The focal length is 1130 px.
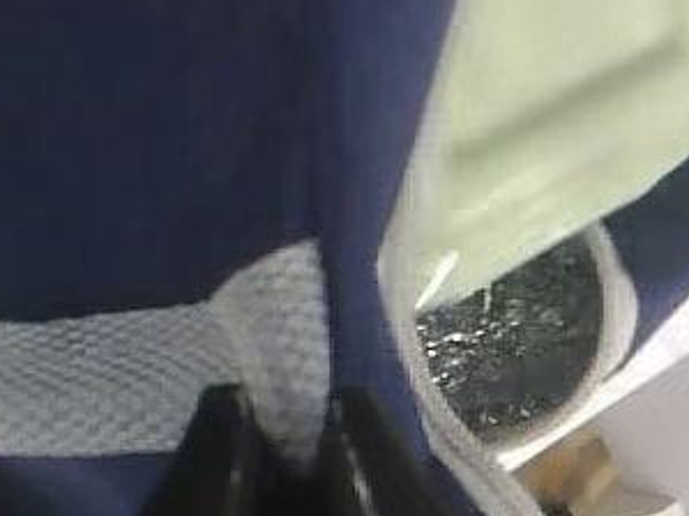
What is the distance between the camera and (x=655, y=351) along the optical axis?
1.583ft

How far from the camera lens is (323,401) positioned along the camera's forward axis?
0.340 ft

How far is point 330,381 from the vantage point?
0.104 m

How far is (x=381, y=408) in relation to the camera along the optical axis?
0.112 metres

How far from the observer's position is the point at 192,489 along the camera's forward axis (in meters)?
0.094

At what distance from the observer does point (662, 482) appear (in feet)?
5.151

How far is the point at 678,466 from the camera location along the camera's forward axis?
1.522 m

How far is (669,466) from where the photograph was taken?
1.534m

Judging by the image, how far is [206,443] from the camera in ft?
0.336
